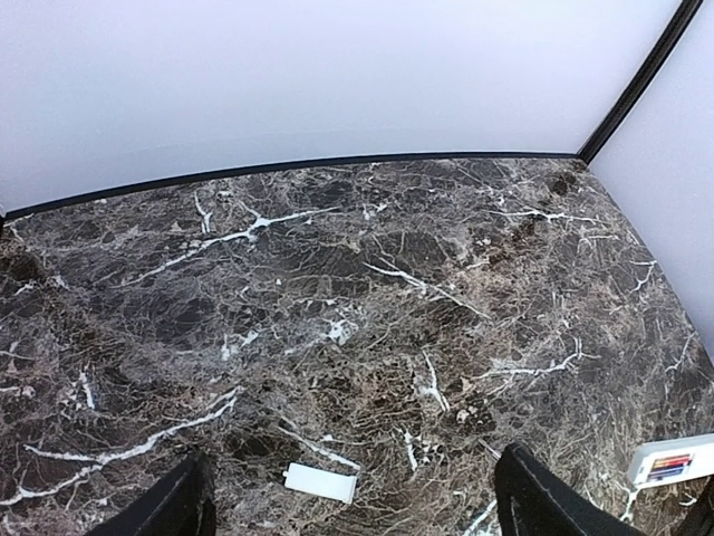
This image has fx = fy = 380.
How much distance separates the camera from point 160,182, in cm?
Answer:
Approx. 45.4 cm
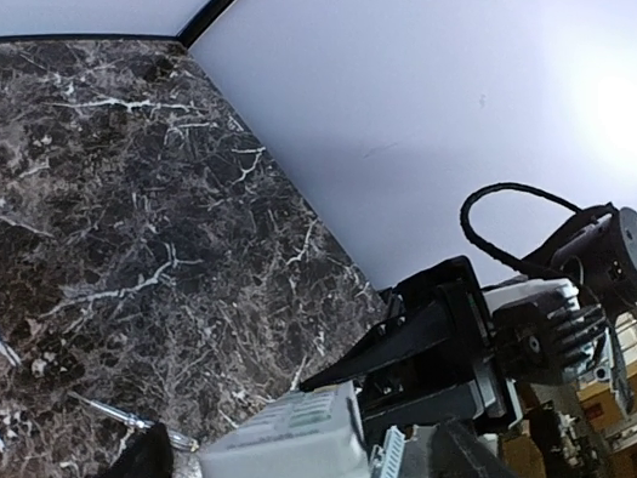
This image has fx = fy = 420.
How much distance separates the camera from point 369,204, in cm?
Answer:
Approx. 86.4 cm
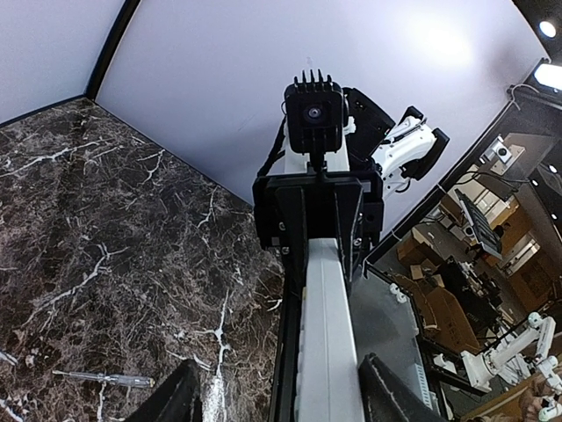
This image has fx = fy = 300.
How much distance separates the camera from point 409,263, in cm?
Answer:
Approx. 359.1 cm
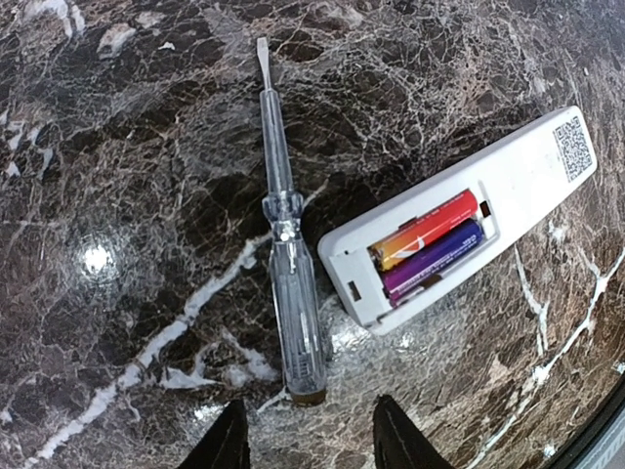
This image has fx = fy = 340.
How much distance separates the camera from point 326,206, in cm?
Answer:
Approx. 11.7 cm
